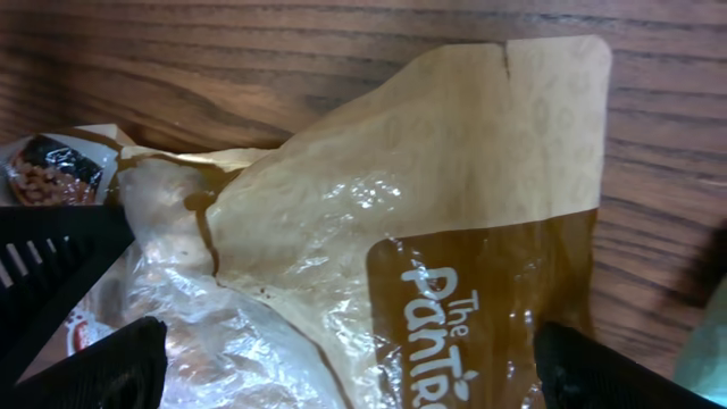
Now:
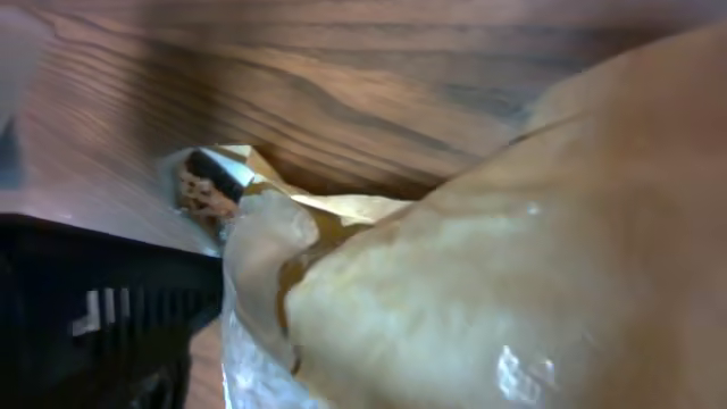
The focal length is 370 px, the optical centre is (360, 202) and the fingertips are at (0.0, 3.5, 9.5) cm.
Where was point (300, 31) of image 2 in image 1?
[180, 50]
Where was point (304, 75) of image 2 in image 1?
[189, 87]
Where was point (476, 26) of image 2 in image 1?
[320, 54]
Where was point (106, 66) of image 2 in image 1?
out of view
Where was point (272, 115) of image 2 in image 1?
[151, 117]
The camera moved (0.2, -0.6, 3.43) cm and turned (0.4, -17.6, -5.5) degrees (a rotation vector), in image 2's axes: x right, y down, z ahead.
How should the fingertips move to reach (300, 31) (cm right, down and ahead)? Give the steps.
Same point in image 1: (180, 50)
Lens distortion: small
Corrected for the turn = (180, 50) rotated by (-0.4, 17.6, 5.5) degrees = (319, 56)
Shift in y = 56 - 31 = 25 px
Pixels from centre = 56 - 202 = -146 px
Depth = (focal length * move down - pixels from centre * move ahead) / shift = (370 * (-0.6) - (-146) * 3.43) / 25 = (-222 - (-500.78)) / 25 = 278.78 / 25 = 11.2 cm
Right of the camera = (x - centre x) * depth / focal length = (300 - 360) * 11.2 / 370 = -1.8 cm
Down from the camera = (y - centre y) * depth / focal length = (31 - 202) * 11.2 / 370 = -5.2 cm
Offset = (right, down, depth) - fingertips = (-1.8, -5.2, 11.2) - (0.0, 3.5, 9.5) = (-1.8, -8.7, 1.7) cm
Would the fingertips close on that exact spot? no
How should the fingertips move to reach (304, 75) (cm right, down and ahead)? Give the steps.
Same point in image 1: (189, 87)
Lens distortion: small, but the shift is too small to rely on once the turn is undone
Depth by eye ≈ 11.8 cm
Right of the camera = (x - centre x) * depth / focal length = (304 - 360) * 11.8 / 370 = -1.8 cm
Down from the camera = (y - centre y) * depth / focal length = (75 - 202) * 11.8 / 370 = -4.1 cm
Offset = (right, down, depth) - fingertips = (-1.8, -4.1, 11.8) - (0.0, 3.5, 9.5) = (-1.8, -7.6, 2.3) cm
Would the fingertips close on that exact spot? no
